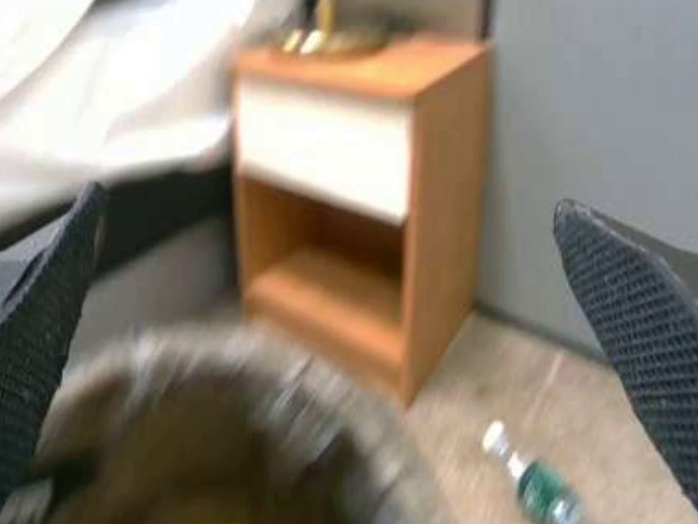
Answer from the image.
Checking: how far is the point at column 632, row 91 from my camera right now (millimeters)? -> 864
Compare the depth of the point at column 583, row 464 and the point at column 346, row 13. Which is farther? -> point at column 346, row 13
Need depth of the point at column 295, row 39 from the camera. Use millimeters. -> 897
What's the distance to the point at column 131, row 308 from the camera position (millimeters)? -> 922
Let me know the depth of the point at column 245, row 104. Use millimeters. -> 904
